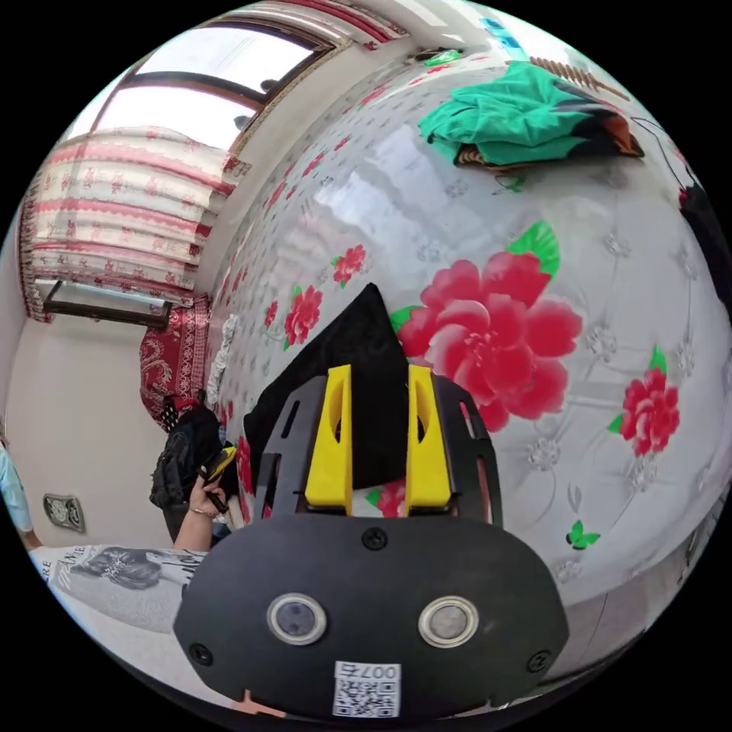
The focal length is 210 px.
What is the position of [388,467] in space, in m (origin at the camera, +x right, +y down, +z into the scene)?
(0.024, 0.107, 0.230)

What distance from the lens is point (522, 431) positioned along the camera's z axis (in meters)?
0.156

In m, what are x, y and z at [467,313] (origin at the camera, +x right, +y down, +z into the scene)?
(0.105, -0.065, 0.203)

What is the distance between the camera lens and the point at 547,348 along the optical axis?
0.484 ft

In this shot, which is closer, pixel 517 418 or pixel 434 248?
pixel 517 418

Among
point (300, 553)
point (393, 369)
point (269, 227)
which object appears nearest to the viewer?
point (300, 553)

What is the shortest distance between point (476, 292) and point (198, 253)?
1.968 metres

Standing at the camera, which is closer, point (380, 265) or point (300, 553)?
point (300, 553)

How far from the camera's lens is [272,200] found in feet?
2.828

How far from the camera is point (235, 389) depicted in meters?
0.691

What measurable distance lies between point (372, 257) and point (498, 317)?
0.711 ft

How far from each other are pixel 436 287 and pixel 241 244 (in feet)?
5.006

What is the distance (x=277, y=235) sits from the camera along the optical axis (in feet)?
2.115

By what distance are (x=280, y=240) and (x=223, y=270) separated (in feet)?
4.117

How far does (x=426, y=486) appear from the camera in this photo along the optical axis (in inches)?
2.43

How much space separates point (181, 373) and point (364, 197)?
5.716ft

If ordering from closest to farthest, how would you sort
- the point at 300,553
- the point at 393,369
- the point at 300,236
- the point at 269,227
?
1. the point at 300,553
2. the point at 393,369
3. the point at 300,236
4. the point at 269,227

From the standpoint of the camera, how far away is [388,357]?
25.5 centimetres

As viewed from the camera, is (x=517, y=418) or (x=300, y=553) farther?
(x=517, y=418)

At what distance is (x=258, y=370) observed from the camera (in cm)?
54.8

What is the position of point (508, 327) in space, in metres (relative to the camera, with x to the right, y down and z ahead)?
(0.134, -0.045, 0.173)

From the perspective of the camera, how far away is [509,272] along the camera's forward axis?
0.566ft

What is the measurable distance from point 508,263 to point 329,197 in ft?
1.652
